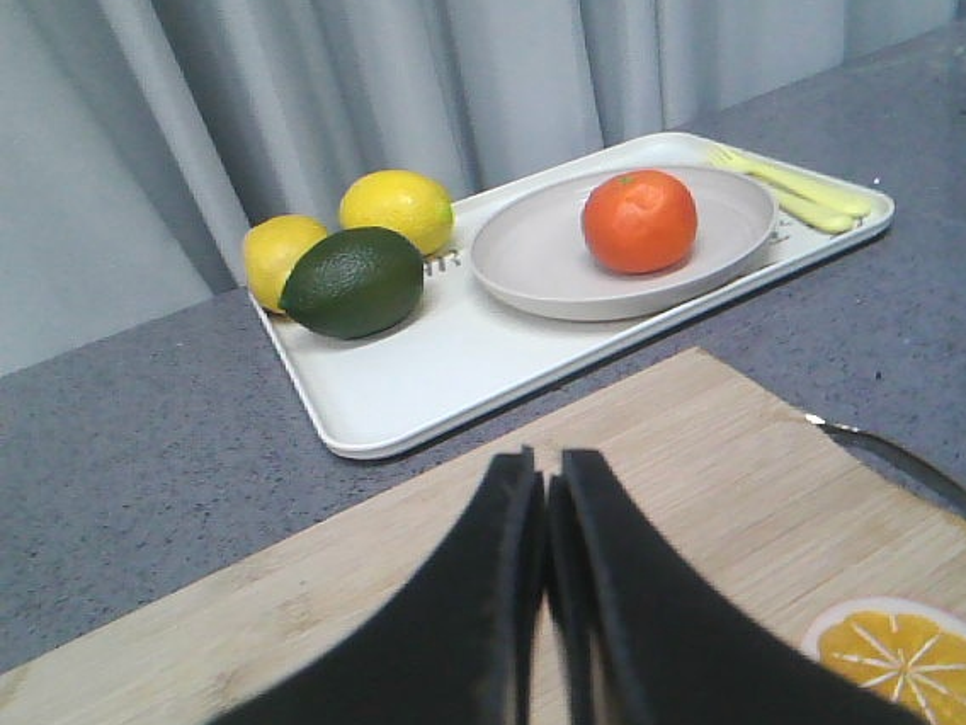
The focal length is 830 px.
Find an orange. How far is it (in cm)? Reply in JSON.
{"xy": [640, 220], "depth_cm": 48.4}
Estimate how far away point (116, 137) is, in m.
0.568
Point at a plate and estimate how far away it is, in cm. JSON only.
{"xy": [531, 259], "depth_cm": 57.3}
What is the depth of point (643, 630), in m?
0.072
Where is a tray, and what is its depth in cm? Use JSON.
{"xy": [470, 353], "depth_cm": 48.0}
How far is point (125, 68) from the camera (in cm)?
56.3
